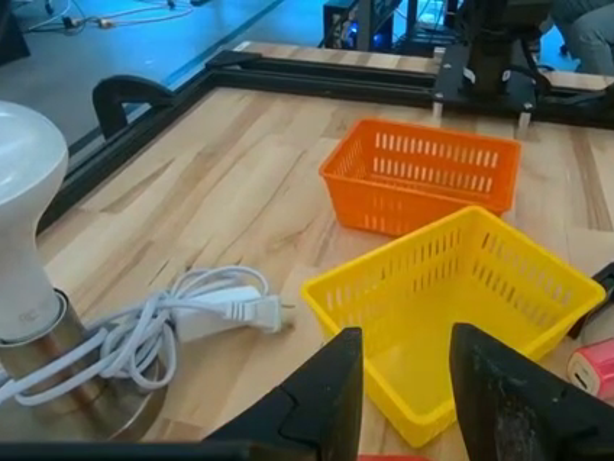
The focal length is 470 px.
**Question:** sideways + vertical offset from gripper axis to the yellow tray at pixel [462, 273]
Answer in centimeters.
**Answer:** right 6.2 and down 7.4

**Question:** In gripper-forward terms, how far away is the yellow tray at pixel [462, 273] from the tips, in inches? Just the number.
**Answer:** 9.6

